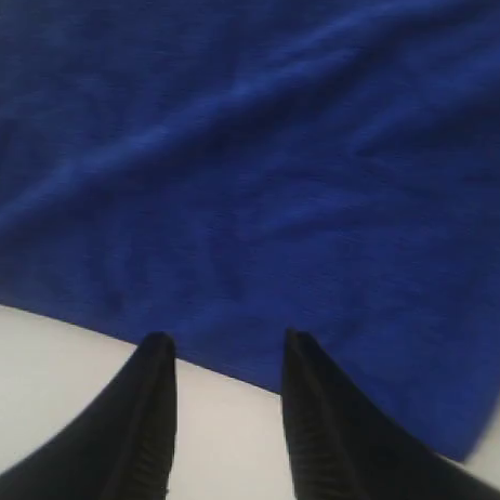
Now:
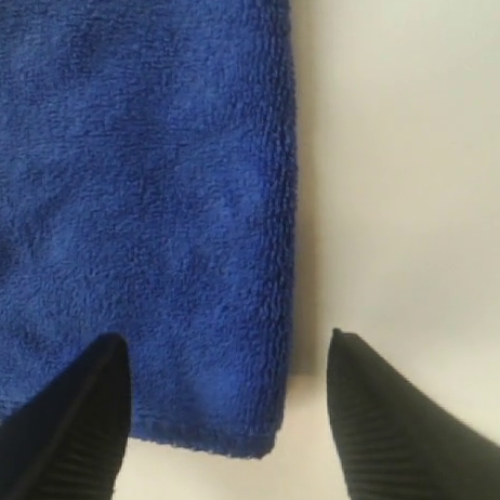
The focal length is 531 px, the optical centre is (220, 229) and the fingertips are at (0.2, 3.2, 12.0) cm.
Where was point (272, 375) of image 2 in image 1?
[478, 428]
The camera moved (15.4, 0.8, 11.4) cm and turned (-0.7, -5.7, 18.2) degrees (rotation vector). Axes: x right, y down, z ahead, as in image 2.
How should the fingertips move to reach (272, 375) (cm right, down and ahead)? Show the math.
In image 1: (478, 428)
Lens distortion: small
Corrected for the turn = (478, 428) rotated by (0.7, 5.7, -18.2) degrees = (598, 329)
Parallax in x = 598 - 272 = 326 px
Pixels from centre = 598 - 220 = 378 px
Depth = (focal length * move right - pixels from centre * move ahead) / parallax = (531 * 15.4 - 378 * 11.4) / 326 = (8177.4 - 4309.2) / 326 = 3868.2 / 326 = 11.9 cm
Right of the camera = (x - centre x) * depth / focal length = (272 - 220) * 11.9 / 531 = 1.2 cm
Down from the camera = (y - centre y) * depth / focal length = (375 - 229) * 11.9 / 531 = 3.3 cm
Offset = (right, down, depth) - fingertips = (1.2, 3.3, 11.9) - (0.2, 3.2, 12.0) = (1.0, 0.1, -0.1) cm
Would the fingertips close on that exact spot? yes
